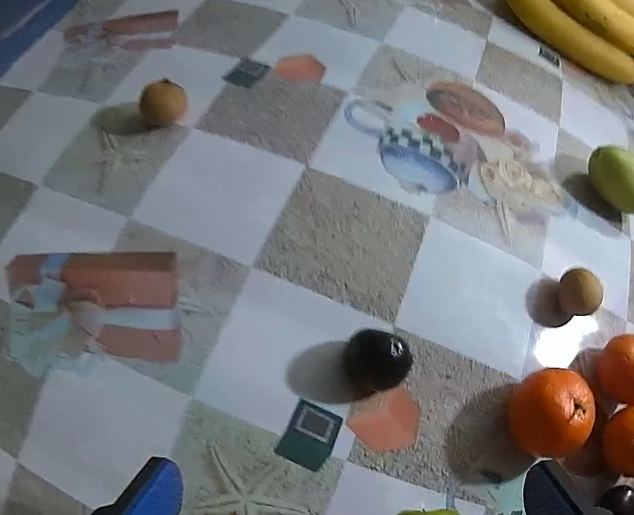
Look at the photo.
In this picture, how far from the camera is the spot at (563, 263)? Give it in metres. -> I'd estimate 0.209 m.
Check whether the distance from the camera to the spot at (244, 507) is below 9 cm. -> No
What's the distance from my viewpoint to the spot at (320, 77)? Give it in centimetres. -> I'd say 24.5 cm.
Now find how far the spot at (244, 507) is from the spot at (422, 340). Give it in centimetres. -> Around 10.4 cm.
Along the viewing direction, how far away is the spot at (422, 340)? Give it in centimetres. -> Somewhere near 18.1 cm.
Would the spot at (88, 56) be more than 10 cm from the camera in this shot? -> Yes
